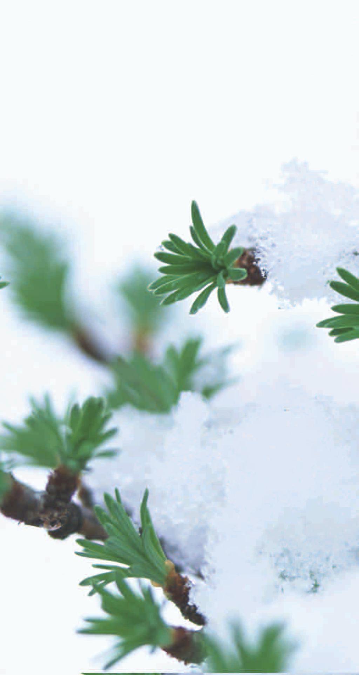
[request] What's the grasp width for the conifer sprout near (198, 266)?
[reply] 1.9 cm
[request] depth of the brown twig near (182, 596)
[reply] 18.7 cm
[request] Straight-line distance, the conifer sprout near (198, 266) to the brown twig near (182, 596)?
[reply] 6.5 cm
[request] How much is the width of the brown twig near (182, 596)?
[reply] 0.4 cm
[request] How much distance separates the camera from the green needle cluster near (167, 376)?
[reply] 24.4 cm
